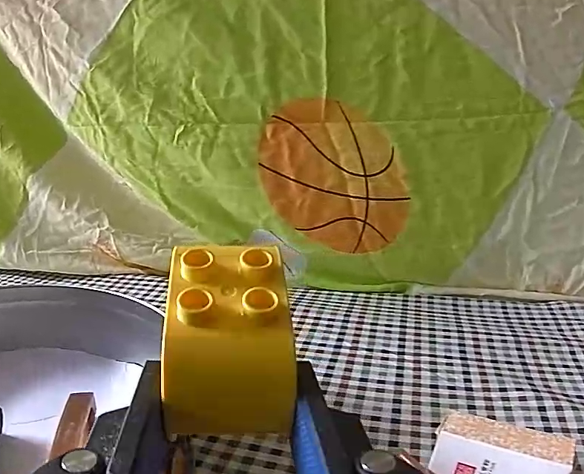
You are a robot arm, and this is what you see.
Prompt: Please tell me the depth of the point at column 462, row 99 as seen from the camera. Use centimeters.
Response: about 41.9 centimeters

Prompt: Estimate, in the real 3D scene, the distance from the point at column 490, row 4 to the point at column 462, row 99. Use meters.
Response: about 0.109 meters

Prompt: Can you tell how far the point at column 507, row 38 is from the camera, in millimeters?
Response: about 396 millimeters

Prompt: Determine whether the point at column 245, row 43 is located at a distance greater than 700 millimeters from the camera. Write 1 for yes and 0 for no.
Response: 0

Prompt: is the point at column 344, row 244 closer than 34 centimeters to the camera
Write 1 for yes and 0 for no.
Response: 0

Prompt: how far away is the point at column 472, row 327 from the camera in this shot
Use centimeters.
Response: about 41.3 centimeters

